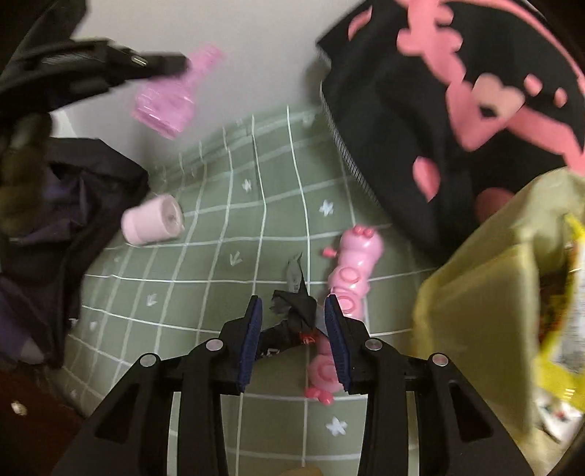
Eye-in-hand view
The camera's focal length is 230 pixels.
Q: What's the camera's distance to the pale pink roll at (153,219), in mm? Reply in plain English.
A: Measured from the camera, the pale pink roll at (153,219) is 219mm away.
Q: Guess how far the pink caterpillar toy at (347,278) is from the lens. Use mm. Reply in plain English.
A: The z-distance from the camera to the pink caterpillar toy at (347,278) is 169mm.
Q: So how far away from us is the crumpled black wrapper at (298,307) in this picture, in mm? Reply in plain English.
A: Relative to the camera, the crumpled black wrapper at (298,307) sits at a depth of 148mm.
Q: Please give distance of the pale pink roll at (153,219) from the pink caterpillar toy at (347,278). Use mm. Reply in plain English.
A: The vector from the pale pink roll at (153,219) to the pink caterpillar toy at (347,278) has a length of 212mm.
Q: distance from camera to the green checked sheet at (227,234), in mm? Reply in plain English.
A: The depth at the green checked sheet at (227,234) is 235mm.
